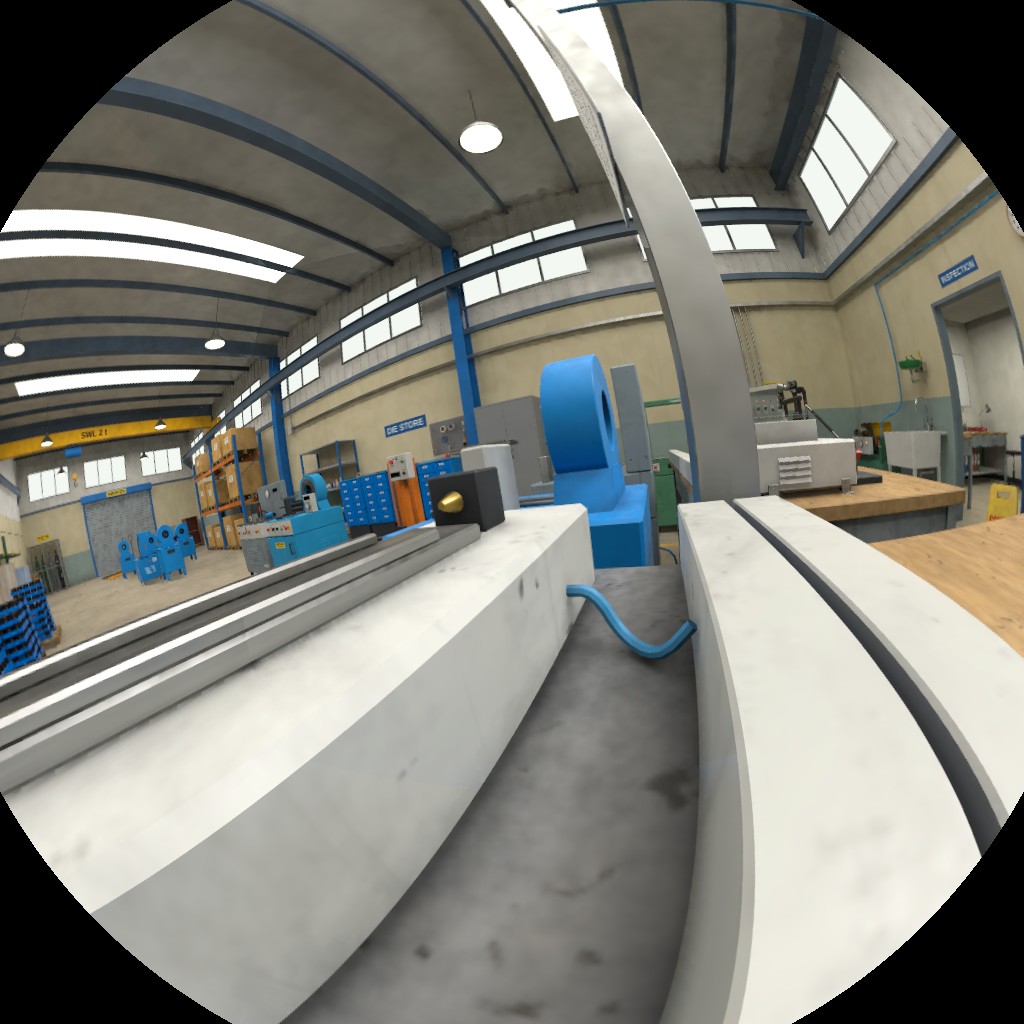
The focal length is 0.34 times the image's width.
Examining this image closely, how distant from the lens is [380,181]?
3.179m

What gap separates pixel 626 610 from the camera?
31.2 cm

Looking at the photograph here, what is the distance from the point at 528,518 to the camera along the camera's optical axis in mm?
311

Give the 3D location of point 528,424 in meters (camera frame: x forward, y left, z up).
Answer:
(4.650, -0.223, 1.182)

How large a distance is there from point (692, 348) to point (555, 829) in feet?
1.650

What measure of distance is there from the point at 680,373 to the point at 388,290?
23.259 ft

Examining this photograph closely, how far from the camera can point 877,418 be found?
2.653 m

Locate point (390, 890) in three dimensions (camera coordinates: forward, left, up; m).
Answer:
(0.062, 0.040, -0.126)

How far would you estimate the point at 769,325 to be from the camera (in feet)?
11.322

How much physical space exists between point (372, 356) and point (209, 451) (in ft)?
30.500

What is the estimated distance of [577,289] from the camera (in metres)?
4.405

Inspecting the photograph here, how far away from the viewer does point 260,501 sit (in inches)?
176.49

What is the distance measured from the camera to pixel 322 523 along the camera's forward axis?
3.426 meters

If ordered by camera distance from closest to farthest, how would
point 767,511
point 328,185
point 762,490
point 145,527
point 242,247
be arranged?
point 767,511 < point 762,490 < point 328,185 < point 242,247 < point 145,527

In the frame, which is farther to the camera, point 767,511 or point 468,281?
point 468,281

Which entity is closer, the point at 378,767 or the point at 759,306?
the point at 378,767

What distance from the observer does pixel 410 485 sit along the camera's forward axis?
10.791ft

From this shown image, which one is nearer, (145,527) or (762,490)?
(762,490)

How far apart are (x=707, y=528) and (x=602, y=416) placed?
652 mm

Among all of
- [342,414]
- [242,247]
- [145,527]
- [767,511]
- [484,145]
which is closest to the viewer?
[767,511]

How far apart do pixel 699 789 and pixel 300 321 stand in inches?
383.31

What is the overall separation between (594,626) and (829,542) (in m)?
0.206

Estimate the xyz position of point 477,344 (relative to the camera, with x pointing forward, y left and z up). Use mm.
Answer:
(5180, 552, 2682)
